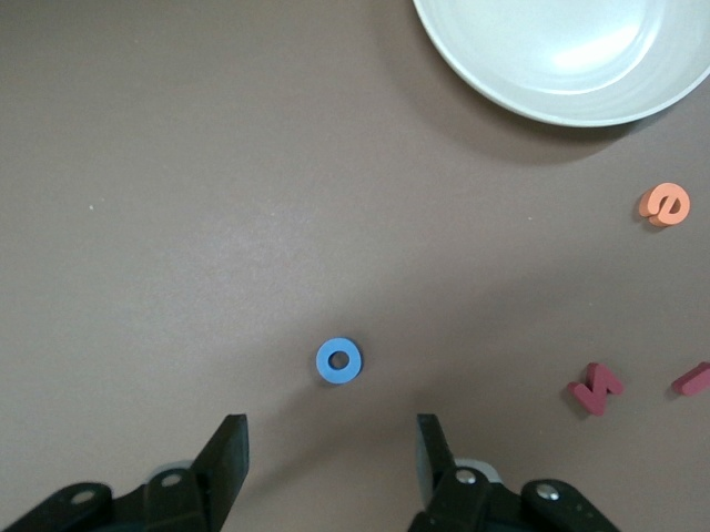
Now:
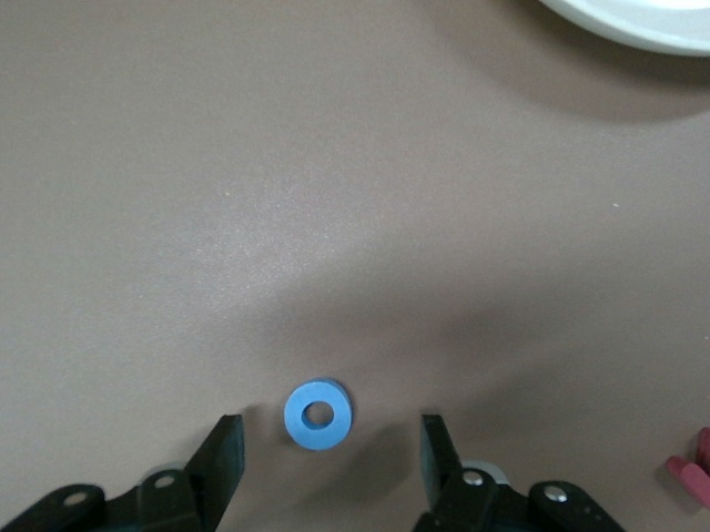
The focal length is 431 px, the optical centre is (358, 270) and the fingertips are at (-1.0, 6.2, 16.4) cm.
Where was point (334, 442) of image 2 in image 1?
[351, 377]
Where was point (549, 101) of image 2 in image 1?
[485, 150]
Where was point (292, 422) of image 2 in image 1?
[321, 365]
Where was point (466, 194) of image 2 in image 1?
[433, 213]
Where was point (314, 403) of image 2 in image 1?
[335, 352]
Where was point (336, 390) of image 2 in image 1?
[351, 343]
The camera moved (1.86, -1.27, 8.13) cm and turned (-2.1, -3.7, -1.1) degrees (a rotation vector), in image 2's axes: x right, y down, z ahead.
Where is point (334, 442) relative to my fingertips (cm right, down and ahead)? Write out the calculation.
In image 1: (351, 377)
Lens distortion: small
Without the rotation = (351, 377) rotated by (2.1, 3.7, 1.1) degrees = (377, 361)
Parallax in y = 361 − 442 = -81 px
Pixels from centre = 361 − 270 = 91 px
Depth = (focal length × move down − pixels from centre × move ahead) / parallax = (431 × (-1.27) − 91 × 8.13) / (-81) = (-547.37 − 739.83) / (-81) = -1287.2 / (-81) = 15.9 cm
Right of the camera = (x − centre x) × depth / focal length = (334 − 358) × 15.9 / 431 = -0.9 cm
Down from the camera = (y − centre y) × depth / focal length = (442 − 270) × 15.9 / 431 = 6.3 cm
From the fingertips = (right, down, depth) − fingertips = (-0.9, 6.3, 15.9) − (-1.0, 6.2, 16.4) = (0.1, 0.1, -0.5) cm
Between the fingers? yes
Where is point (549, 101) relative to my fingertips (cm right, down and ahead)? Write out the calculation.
In image 1: (485, 150)
Lens distortion: small
Without the rotation = (485, 150) rotated by (2.1, 3.7, 1.1) degrees = (520, 133)
Parallax in y = 133 − 101 = 32 px
Pixels from centre = 133 − 270 = -137 px
Depth = (focal length × move down − pixels from centre × move ahead) / parallax = (431 × (-1.27) − (-137) × 8.13) / 32 = (-547.37 − (-1113.81)) / 32 = 566.44 / 32 = 17.7 cm
Right of the camera = (x − centre x) × depth / focal length = (549 − 358) × 17.7 / 431 = 7.8 cm
Down from the camera = (y − centre y) × depth / focal length = (101 − 270) × 17.7 / 431 = -6.9 cm
From the fingertips = (right, down, depth) − fingertips = (7.8, -6.9, 17.7) − (-1.0, 6.2, 16.4) = (8.8, -13.1, 1.3) cm
Between the fingers? no
